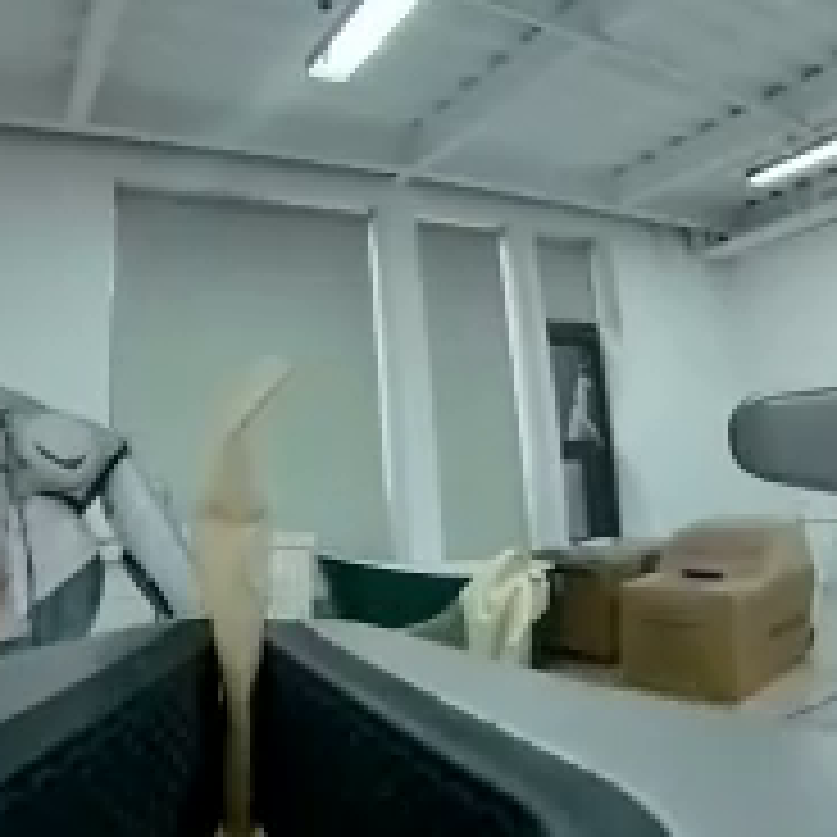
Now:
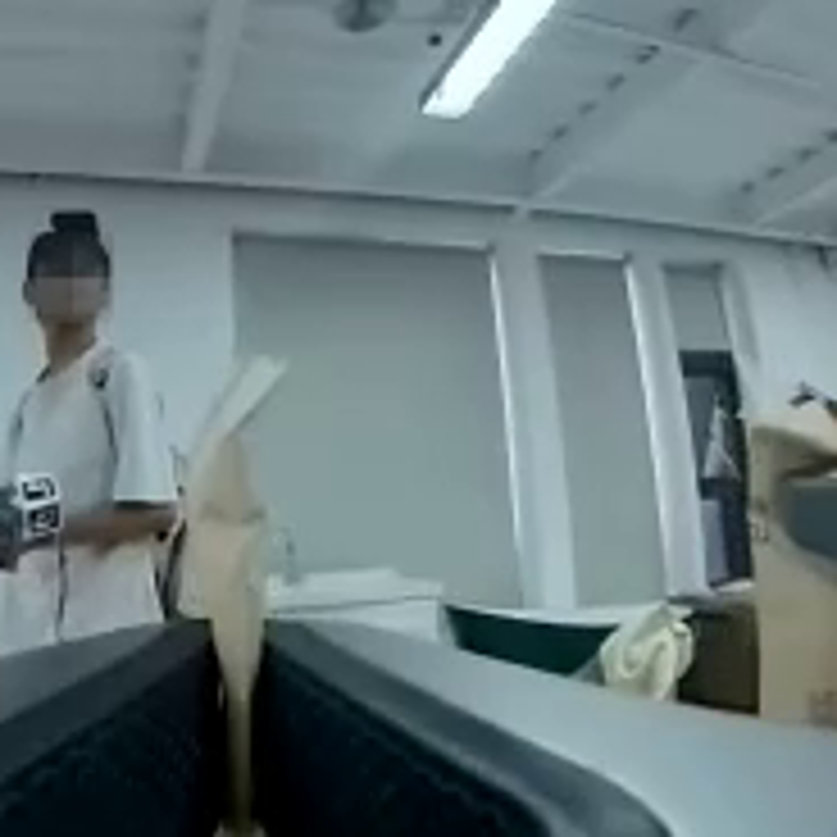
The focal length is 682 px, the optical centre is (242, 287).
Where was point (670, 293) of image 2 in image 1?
[541, 266]
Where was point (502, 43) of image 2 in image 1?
[389, 11]
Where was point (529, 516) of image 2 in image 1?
[400, 473]
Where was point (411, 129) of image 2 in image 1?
[296, 91]
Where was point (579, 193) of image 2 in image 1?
[458, 164]
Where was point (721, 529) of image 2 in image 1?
[582, 490]
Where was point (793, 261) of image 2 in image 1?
[659, 242]
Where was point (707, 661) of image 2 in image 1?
[566, 611]
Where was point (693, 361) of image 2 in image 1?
[560, 331]
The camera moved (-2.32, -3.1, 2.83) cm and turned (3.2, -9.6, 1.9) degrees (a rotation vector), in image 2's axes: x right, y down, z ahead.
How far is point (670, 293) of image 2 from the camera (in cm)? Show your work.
Same point in image 1: (541, 266)
Lens distortion: too large to triangulate
Depth: about 394.9 cm
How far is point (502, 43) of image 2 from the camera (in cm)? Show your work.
Same point in image 1: (389, 11)
Lens distortion: too large to triangulate
Depth: about 208.0 cm
